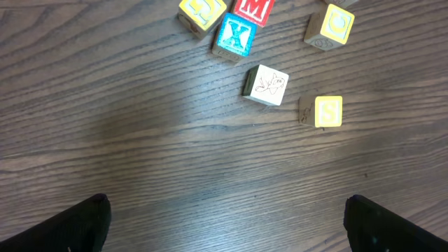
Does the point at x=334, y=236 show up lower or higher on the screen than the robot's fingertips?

lower

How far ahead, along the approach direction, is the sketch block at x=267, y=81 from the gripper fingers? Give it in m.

0.133 metres

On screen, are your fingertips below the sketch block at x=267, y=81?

yes

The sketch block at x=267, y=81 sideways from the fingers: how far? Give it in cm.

right by 3.9 centimetres

